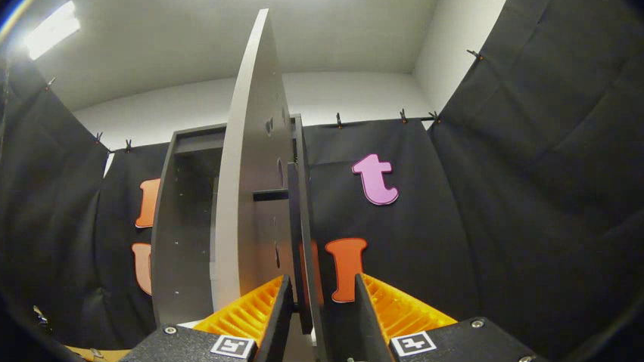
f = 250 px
- point column 444, row 187 distance from viewpoint (inches): 40.7
- point column 369, row 161 range from camera (inches): 45.9
- which farther the open white cabinet door at column 245, row 190 vs point column 345, row 181: point column 345, row 181
- point column 409, row 185 z distance from camera (inches): 42.3
- point column 309, row 134 depth (inches): 51.0
- estimated 3D distance, the open white cabinet door at column 245, row 190 to point column 369, row 161 (inches): 41.7
- range to point column 312, row 149 (inches): 48.7
